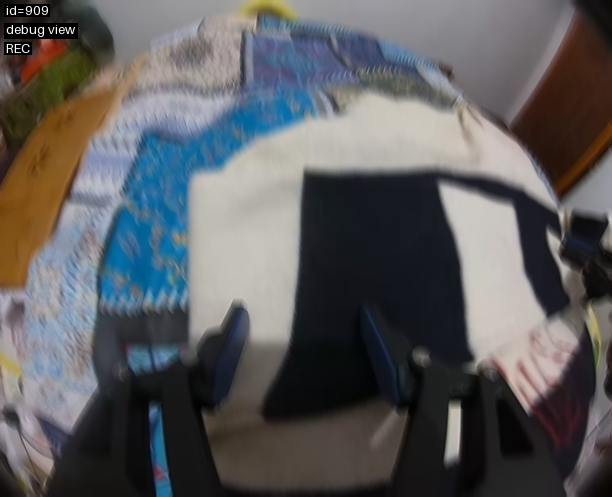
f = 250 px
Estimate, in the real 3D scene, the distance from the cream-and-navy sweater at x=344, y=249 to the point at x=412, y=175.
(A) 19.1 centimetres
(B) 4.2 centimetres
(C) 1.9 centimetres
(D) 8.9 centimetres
(D)
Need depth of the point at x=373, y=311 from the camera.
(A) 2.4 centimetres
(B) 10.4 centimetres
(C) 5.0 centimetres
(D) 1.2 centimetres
(B)
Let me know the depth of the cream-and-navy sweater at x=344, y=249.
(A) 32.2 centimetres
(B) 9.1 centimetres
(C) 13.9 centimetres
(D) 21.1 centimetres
(C)
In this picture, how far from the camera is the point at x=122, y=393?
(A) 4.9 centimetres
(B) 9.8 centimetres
(A)
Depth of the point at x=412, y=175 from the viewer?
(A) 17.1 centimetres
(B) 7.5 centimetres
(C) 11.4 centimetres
(A)
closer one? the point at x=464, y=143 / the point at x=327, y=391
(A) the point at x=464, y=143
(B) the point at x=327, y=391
(B)
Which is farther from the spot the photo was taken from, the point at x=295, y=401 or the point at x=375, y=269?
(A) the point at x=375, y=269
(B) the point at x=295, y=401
(A)
